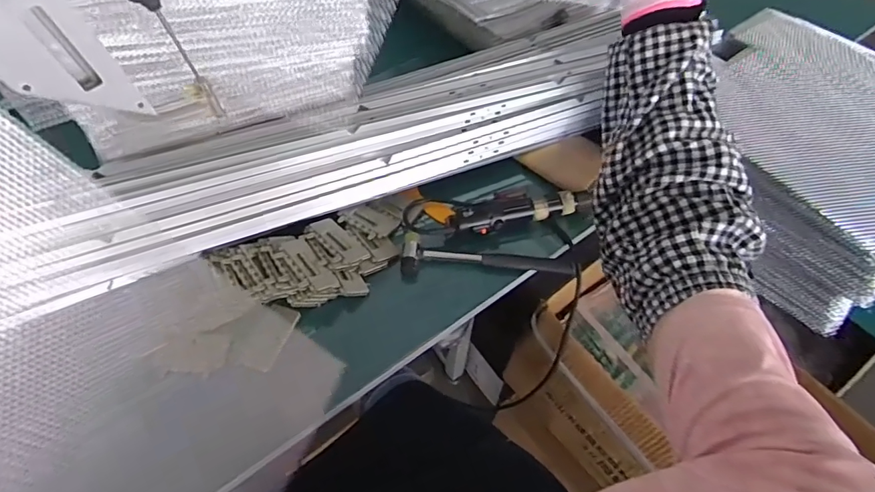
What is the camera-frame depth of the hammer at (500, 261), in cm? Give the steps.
Opposite edges: (401, 264), (575, 265)
Physical size parallel to the image plane ~ 24.6 cm
Apparent size = sqrt((575 - 401)**2 + (265 - 264)**2) = 174 px
Focal length ~ 480 px
Depth = focal length * physical size / apparent size = 480 * 24.6 / 174 = 67.9 cm
